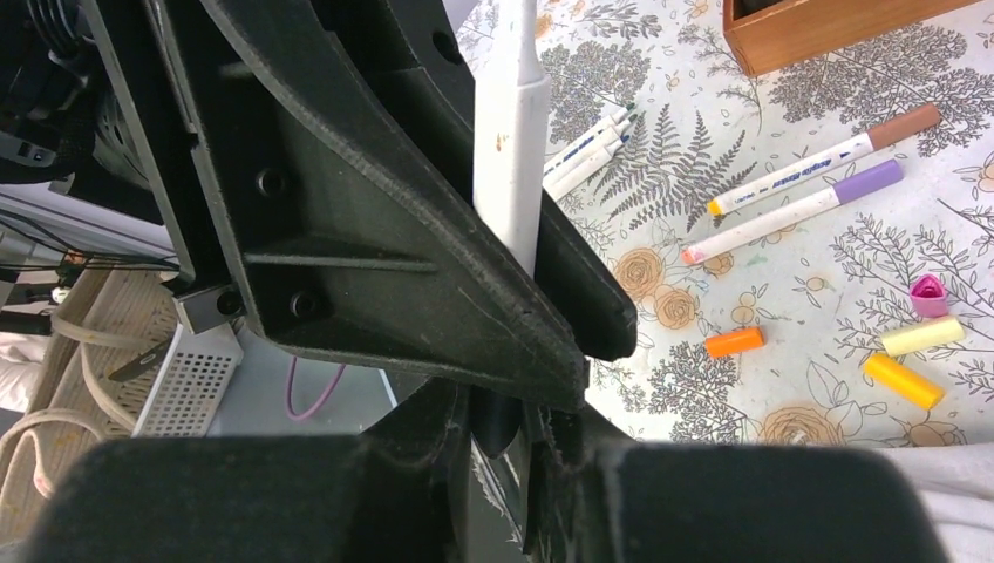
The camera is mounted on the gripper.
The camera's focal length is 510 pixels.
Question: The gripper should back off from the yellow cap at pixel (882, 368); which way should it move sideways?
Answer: Left

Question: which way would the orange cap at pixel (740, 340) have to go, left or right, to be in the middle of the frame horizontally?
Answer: Left

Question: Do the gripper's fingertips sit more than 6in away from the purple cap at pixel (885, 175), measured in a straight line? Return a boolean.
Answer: True

